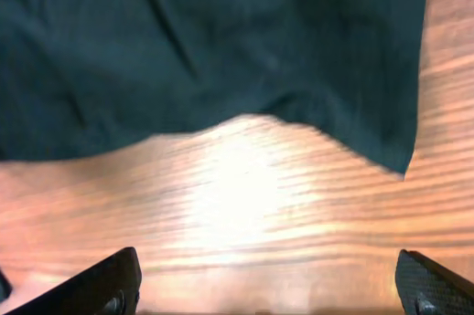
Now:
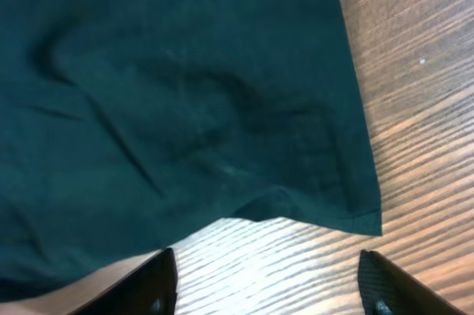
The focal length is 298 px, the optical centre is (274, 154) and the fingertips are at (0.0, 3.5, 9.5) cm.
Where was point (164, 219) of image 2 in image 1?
[194, 102]
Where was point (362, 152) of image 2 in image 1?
[409, 81]
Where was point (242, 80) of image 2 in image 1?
out of view
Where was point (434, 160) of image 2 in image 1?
out of view
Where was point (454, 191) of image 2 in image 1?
out of view
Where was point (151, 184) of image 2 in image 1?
[186, 64]
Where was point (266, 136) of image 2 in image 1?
[319, 34]
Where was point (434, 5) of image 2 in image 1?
out of view
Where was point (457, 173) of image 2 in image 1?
out of view
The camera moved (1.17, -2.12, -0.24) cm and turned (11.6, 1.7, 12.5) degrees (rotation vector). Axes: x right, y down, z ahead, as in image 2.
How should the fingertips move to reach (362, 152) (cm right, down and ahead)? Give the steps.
Match in image 1: (409, 81)
Lens distortion: small
Without the rotation = (409, 81) rotated by (-11.6, -1.7, -12.5) degrees = (382, 118)
Parallax in y = 118 - 152 = -34 px
Pixels from centre = 118 - 154 = -36 px
Depth = (focal length * move down - pixels from centre * move ahead) / parallax = (298 * (-2.12) - (-36) * (-0.24)) / (-34) = (-631.76 - 8.64) / (-34) = -640.4 / (-34) = 18.8 cm
Right of the camera = (x - centre x) * depth / focal length = (362 - 274) * 18.8 / 298 = 5.6 cm
Down from the camera = (y - centre y) * depth / focal length = (152 - 154) * 18.8 / 298 = -0.1 cm
From the fingertips = (right, down, depth) - fingertips = (5.6, -0.1, 18.8) - (0.0, 3.5, 9.5) = (5.6, -3.6, 9.3) cm
Between the fingers? no
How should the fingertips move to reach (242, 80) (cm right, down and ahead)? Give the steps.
Match in image 1: out of view, so can't triangulate
Estimated depth ~ 18.6 cm
Right of the camera = (x - centre x) * depth / focal length = (242 - 274) * 18.6 / 298 = -2.0 cm
Down from the camera = (y - centre y) * depth / focal length = (80 - 154) * 18.6 / 298 = -4.6 cm
From the fingertips = (right, down, depth) - fingertips = (-2.0, -4.6, 18.6) - (0.0, 3.5, 9.5) = (-2.0, -8.1, 9.1) cm
Between the fingers? no
